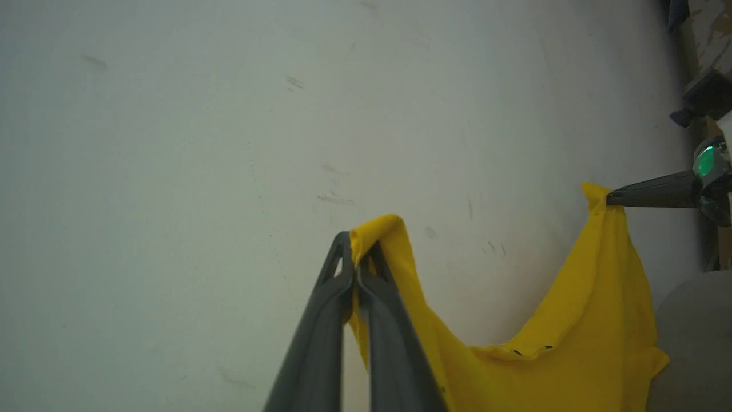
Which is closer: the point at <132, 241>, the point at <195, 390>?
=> The point at <195, 390>.
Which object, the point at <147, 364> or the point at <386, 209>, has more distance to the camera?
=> The point at <386, 209>.
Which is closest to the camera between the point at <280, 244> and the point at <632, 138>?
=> The point at <280, 244>.
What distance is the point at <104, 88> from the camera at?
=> Around 241 millimeters.
